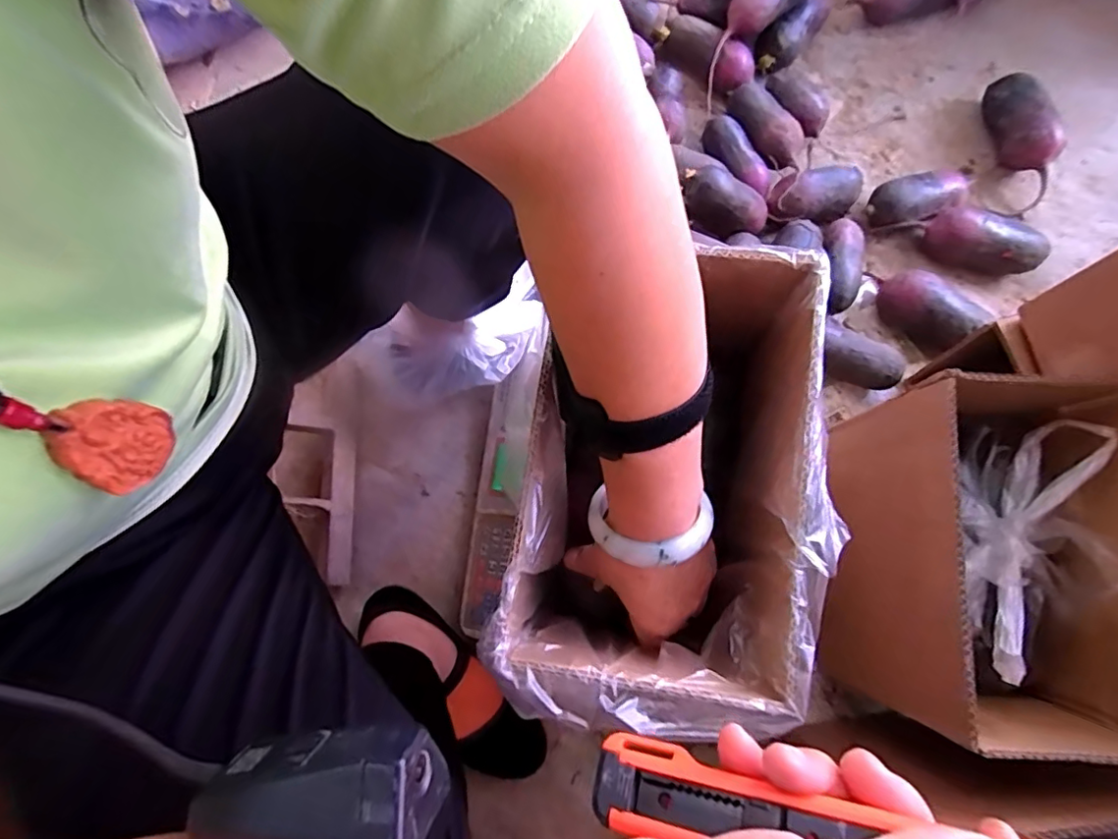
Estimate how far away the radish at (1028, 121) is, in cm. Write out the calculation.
Endpoints: (1005, 75), (1039, 169)
True size ≈ 12.9 cm
Size in pixels = √((1039 - 1005)² + (169 - 75)²) = 100 px
Focal length ≈ 550 px
Depth = focal length · true size / size in pixels = 550 · 12.9 / 100 = 71.0 cm
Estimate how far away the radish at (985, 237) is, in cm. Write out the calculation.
Endpoints: (923, 226), (1048, 256)
True size ≈ 15.9 cm
Size in pixels = √((1048 - 923)² + (256 - 226)²) = 129 px
Depth = focal length · true size / size in pixels = 550 · 15.9 / 129 = 67.8 cm
